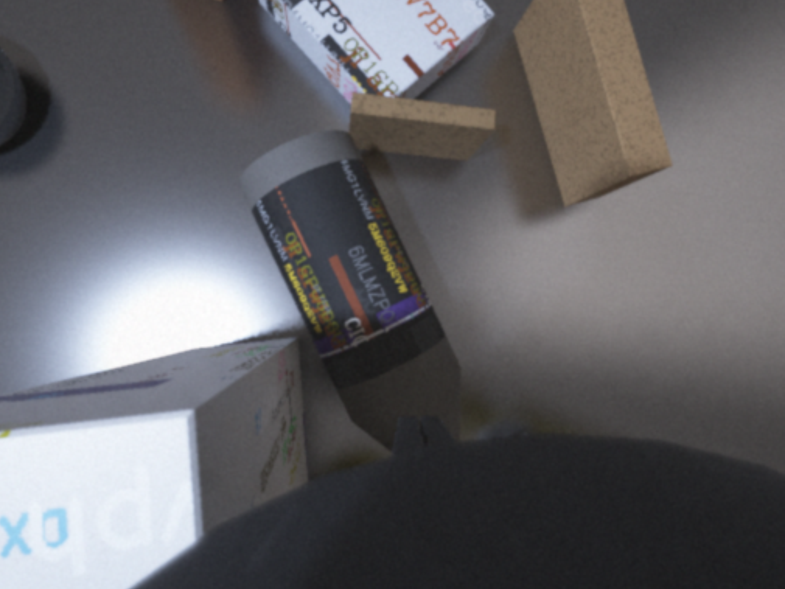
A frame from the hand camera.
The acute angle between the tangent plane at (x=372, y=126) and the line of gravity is 0 deg.
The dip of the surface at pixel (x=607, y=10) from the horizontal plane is 0 deg.
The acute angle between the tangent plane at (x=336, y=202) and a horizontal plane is 11 deg.
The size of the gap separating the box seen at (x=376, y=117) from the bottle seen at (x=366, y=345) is 0.7 cm.
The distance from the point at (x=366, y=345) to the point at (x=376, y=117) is 11.1 cm.
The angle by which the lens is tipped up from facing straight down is 8 deg.
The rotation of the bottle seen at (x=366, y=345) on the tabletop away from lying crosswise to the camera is 64 deg.
